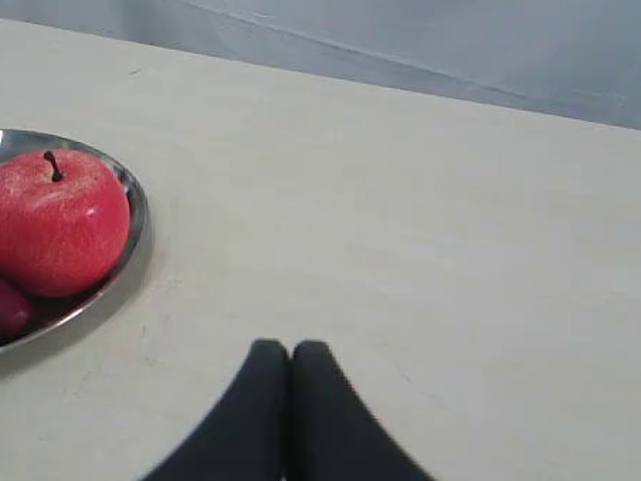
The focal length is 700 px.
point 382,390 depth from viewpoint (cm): 36
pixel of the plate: 70,308
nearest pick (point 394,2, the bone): not in view
